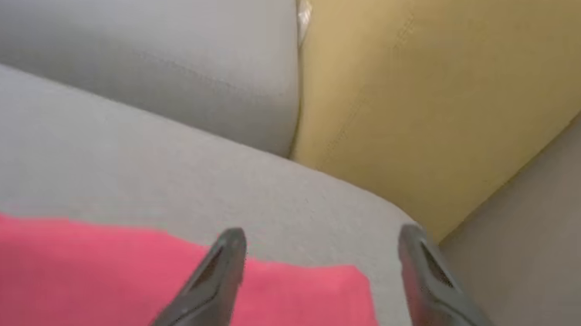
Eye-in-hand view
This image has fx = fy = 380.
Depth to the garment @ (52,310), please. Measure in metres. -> 0.131 m.
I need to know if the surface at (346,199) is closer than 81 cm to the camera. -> Yes.
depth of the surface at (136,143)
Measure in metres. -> 0.321 m.
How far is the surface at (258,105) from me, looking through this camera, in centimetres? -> 56.4 cm.
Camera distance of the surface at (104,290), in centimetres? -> 13.6 cm.
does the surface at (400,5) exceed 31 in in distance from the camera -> No.
